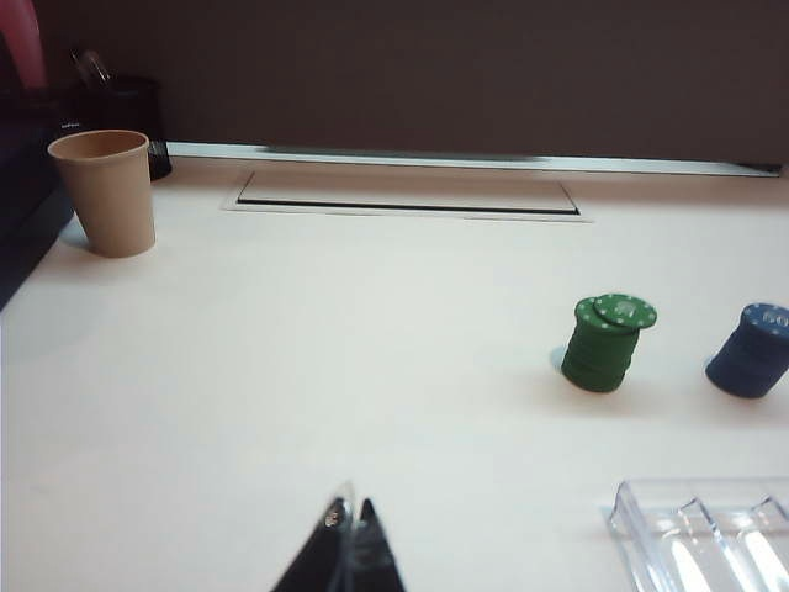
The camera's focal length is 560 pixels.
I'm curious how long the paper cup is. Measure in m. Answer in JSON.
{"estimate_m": 0.109}
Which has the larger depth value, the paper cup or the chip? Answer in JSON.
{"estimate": "paper cup"}
